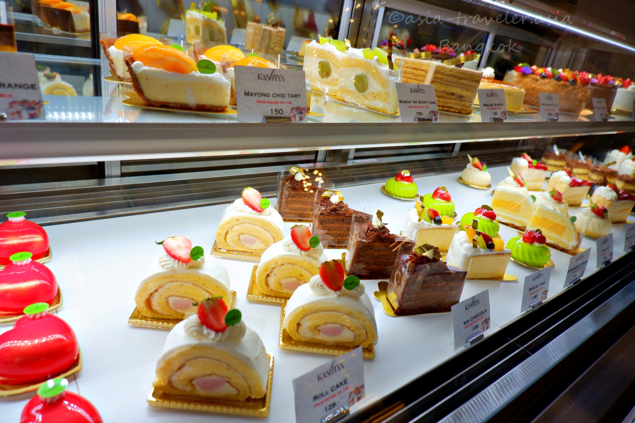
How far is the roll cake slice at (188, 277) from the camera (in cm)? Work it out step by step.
Endpoints: (135, 294), (230, 294)
Physical span ≈ 9.5 cm
Span in the image = 230 - 135 = 95 px
Focal length ≈ 410 px
Depth = focal length × physical span / span in the image = 410 × 9.5 / 95 = 41.0 cm
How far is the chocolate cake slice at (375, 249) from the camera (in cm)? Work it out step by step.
Endpoints: (347, 245), (414, 245)
Physical span ≈ 9.6 cm
Span in the image = 414 - 347 = 67 px
Depth = focal length × physical span / span in the image = 410 × 9.6 / 67 = 58.7 cm
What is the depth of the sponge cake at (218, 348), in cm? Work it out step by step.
Endpoints: (156, 363), (269, 362)
Physical span ≈ 10.2 cm
Span in the image = √((269 - 156)² + (363 - 362)²) = 113 px
Depth = focal length × physical span / span in the image = 410 × 10.2 / 113 = 37.0 cm
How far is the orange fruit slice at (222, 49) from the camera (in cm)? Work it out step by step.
Endpoints: (203, 55), (240, 50)
Physical span ≈ 4.2 cm
Span in the image = √((240 - 203)² + (55 - 50)²) = 37 px
Depth = focal length × physical span / span in the image = 410 × 4.2 / 37 = 46.5 cm
